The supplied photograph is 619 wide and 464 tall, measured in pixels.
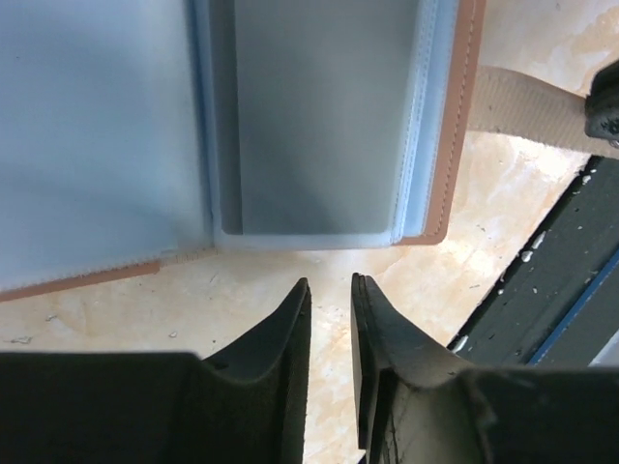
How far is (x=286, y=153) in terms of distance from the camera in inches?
4.80

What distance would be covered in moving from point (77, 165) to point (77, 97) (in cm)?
1.9

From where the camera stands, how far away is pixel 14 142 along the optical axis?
0.363 feet

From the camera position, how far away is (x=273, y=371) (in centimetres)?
7.6

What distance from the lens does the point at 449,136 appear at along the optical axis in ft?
0.424

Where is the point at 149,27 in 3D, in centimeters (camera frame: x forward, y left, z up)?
(10.9, 4.1, 5.2)

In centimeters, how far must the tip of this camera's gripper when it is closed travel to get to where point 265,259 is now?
2.9

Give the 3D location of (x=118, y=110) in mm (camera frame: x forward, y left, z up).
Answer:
(115, 51, 33)

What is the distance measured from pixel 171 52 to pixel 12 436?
10.3 cm

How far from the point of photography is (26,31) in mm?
101

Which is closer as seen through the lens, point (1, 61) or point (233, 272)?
point (1, 61)

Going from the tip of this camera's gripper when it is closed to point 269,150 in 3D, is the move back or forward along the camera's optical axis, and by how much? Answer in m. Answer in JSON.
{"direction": "back", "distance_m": 0.028}

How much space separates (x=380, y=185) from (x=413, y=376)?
0.075 metres

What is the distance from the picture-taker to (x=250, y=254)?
15.5 cm

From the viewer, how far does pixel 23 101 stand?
0.107m

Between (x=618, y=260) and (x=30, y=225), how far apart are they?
0.900 ft

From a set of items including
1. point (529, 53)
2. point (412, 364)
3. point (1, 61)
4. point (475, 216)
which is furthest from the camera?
point (475, 216)

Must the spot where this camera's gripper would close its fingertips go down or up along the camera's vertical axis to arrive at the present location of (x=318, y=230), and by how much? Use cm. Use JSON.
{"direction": "up", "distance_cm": 2.0}

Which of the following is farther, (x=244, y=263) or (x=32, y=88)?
(x=244, y=263)

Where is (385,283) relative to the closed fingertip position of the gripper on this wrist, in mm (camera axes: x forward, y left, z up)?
(34, -24, -3)

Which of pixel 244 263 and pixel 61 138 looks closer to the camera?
pixel 61 138

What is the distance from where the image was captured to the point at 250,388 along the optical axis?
5.9 cm

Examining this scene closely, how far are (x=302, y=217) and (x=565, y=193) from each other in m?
0.142

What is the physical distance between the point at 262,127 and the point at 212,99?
15 mm

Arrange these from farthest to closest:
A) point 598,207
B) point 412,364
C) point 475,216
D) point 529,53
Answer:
point 598,207
point 475,216
point 529,53
point 412,364

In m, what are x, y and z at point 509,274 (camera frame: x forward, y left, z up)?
(0.206, -0.102, -0.021)

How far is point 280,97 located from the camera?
0.375 feet
